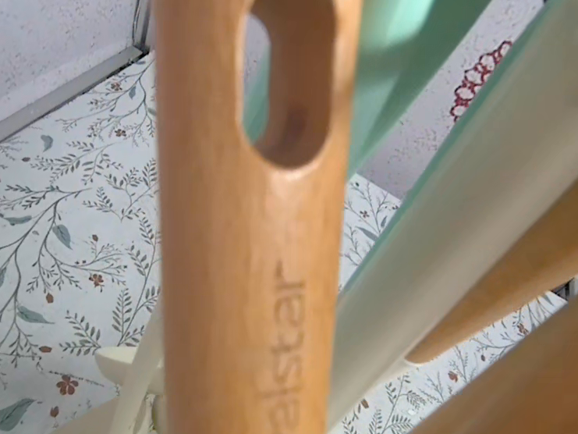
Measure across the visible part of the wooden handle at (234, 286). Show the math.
Actual size ≈ 1.8 cm
Edge pixels: (163, 285), (336, 288)
Size in pixels = √((336 − 163)² + (288 − 285)²) = 173 px
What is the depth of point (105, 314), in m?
0.47
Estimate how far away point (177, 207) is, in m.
0.05
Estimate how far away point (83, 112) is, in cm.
63.8
